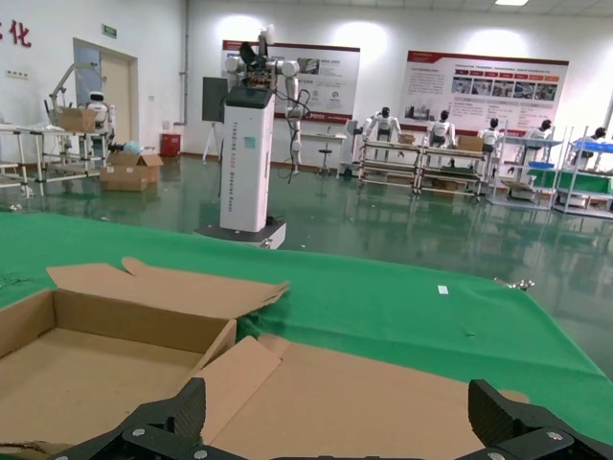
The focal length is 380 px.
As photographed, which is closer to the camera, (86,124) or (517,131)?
(86,124)

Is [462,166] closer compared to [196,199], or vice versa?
[196,199]

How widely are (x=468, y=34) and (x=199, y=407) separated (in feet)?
23.593

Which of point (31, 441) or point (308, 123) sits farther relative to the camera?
point (308, 123)

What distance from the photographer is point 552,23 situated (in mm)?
5780

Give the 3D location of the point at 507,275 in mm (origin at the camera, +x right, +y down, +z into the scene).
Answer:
(1596, 348, 2998)

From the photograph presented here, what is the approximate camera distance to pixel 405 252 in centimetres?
336.7

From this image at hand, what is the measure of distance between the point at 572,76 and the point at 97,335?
7.454 meters

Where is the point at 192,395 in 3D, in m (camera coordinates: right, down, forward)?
(-0.043, 0.060, 0.138)

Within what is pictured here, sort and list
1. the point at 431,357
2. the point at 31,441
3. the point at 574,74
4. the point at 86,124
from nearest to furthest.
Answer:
the point at 31,441 → the point at 431,357 → the point at 86,124 → the point at 574,74

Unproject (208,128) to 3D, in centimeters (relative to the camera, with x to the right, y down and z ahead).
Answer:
(-188.7, -194.5, 705.5)

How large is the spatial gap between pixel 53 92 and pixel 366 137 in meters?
4.508

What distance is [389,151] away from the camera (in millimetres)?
6198

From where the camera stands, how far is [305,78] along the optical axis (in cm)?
653.1

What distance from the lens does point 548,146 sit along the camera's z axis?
18.379 ft

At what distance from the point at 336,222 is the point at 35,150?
3.751 m

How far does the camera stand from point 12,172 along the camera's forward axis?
4354mm

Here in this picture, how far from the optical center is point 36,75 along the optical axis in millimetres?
4788

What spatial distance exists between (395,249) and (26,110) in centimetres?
489.0

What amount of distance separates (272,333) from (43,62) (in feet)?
19.622

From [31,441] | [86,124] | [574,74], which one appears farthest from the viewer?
[574,74]

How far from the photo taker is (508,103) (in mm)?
6146

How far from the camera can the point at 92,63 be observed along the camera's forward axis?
17.521 feet
